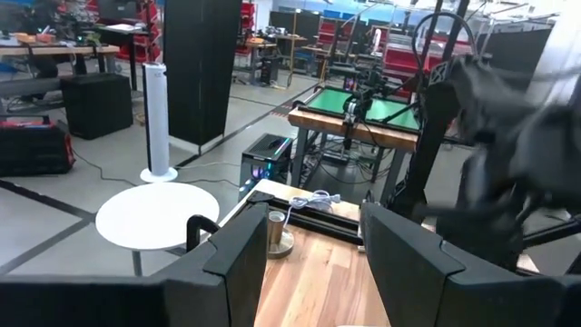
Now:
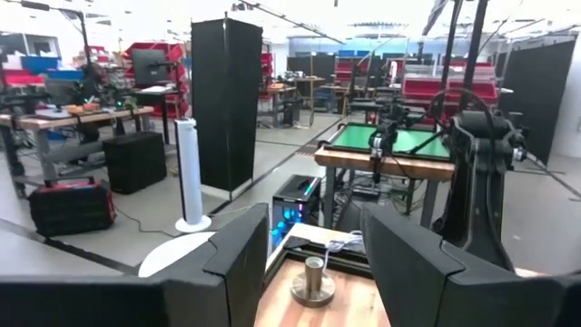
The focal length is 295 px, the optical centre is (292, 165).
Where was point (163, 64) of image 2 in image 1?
[133, 1]
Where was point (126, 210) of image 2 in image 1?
[86, 155]
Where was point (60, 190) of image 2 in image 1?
[9, 127]
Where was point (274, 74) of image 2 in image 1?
[255, 28]
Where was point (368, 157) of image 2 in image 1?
[341, 122]
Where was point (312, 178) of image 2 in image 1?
[284, 139]
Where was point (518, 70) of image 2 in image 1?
[496, 52]
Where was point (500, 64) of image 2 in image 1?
[479, 45]
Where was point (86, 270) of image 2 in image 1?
[41, 214]
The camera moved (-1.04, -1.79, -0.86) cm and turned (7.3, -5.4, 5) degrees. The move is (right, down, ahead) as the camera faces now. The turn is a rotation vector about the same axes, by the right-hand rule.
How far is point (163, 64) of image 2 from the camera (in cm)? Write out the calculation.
Match in image 1: (133, 1)
Lens distortion: small
Corrected for the turn = (133, 1) rotated by (-7.3, 5.4, -5) degrees = (164, 65)
Shift in x = 164 - 163 = 1 px, too small to triangulate
Depth by eye ≈ 432.0 cm
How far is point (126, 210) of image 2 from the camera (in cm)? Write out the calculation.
Match in image 1: (86, 155)
Lens distortion: small
Corrected for the turn = (86, 155) rotated by (-7.3, 5.4, -5) degrees = (125, 208)
Shift in y = 208 - 210 = -2 px, too small to triangulate
Depth by eye ≈ 297.6 cm
